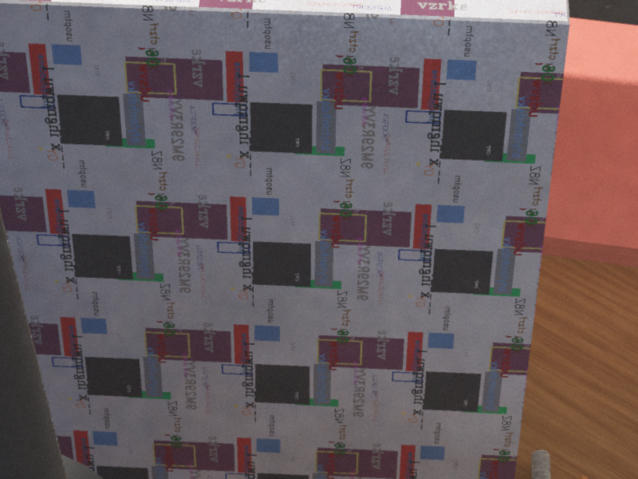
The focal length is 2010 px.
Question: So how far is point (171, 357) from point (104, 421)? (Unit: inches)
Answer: roughly 1.9 inches

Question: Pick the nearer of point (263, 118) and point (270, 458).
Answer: point (263, 118)

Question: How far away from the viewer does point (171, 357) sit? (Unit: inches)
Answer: roughly 29.4 inches

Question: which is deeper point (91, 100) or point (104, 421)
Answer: point (104, 421)

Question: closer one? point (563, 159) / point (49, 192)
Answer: point (49, 192)

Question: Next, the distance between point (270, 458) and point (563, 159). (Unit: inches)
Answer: roughly 10.4 inches

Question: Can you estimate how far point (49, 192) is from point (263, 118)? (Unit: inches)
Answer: roughly 3.3 inches

